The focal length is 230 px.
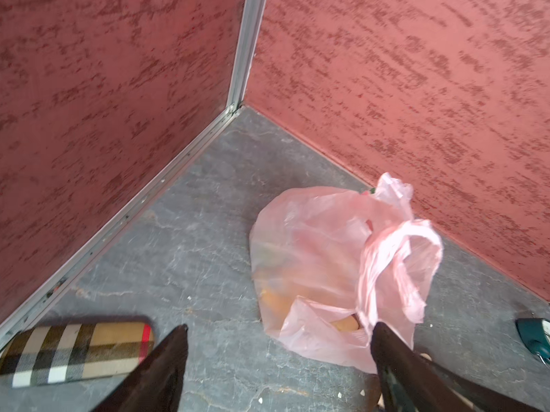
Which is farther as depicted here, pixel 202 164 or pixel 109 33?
pixel 202 164

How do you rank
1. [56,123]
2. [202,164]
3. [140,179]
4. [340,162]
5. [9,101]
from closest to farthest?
[9,101] → [56,123] → [140,179] → [202,164] → [340,162]

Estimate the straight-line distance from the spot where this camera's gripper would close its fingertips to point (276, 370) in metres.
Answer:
0.366

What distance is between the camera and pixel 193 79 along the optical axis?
0.475 metres

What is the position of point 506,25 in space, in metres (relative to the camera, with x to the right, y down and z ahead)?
(0.391, -0.284, 0.380)

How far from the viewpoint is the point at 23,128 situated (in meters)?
0.242

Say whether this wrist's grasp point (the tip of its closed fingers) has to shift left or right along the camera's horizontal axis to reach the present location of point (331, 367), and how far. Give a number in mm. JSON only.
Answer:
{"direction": "right", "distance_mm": 102}

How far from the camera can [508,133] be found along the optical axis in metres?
0.479

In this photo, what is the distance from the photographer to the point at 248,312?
0.424 metres

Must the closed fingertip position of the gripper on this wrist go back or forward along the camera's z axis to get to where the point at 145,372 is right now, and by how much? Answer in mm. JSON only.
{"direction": "back", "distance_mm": 23}

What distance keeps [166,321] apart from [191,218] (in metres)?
0.178

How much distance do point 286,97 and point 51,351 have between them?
650 mm

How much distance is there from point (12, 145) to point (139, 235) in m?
0.214

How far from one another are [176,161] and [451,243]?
808 millimetres

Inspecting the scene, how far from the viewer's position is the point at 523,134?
468 millimetres

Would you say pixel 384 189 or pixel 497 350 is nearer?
pixel 384 189

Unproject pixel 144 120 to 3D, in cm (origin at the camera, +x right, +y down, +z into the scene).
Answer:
(-22.4, -13.8, 40.3)

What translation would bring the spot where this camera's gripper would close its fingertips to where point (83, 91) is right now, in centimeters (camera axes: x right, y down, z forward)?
(-22.7, -17.7, 18.4)

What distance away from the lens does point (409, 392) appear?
0.223ft

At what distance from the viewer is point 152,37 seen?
328 mm

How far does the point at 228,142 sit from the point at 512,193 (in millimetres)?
716

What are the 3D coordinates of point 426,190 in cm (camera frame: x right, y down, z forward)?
(43.4, -4.3, 65.3)

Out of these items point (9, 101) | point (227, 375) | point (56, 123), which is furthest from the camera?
point (227, 375)

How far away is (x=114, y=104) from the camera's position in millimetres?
330

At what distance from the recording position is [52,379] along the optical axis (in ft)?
0.938

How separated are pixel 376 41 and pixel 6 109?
1.886ft

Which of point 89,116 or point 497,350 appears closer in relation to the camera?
point 89,116
